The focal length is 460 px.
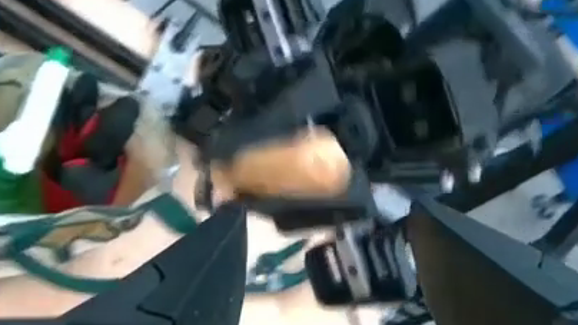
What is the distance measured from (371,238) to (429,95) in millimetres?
82

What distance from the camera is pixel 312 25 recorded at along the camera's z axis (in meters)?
0.244

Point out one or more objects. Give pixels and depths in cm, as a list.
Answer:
- light wooden handle (279, 165): 17.9 cm

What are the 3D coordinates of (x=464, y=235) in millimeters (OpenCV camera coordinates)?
(31, 13, 84)

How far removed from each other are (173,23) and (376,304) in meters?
0.539

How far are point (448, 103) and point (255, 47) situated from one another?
10.3 centimetres

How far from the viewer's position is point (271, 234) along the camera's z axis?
2.016ft

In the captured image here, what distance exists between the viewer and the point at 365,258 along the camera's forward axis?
251 millimetres

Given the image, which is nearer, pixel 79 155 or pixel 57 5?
pixel 79 155

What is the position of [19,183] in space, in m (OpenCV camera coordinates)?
(-0.179, 0.014, 0.305)

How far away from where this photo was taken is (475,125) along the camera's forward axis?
221 millimetres

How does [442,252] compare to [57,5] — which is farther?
[57,5]

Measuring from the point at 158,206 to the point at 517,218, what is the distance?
4.032 m

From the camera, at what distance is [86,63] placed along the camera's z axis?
0.532 meters

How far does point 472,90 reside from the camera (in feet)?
0.731

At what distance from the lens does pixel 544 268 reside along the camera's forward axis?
7.1 centimetres

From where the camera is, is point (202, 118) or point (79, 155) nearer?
point (79, 155)

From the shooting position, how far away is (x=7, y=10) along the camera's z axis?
0.487 m
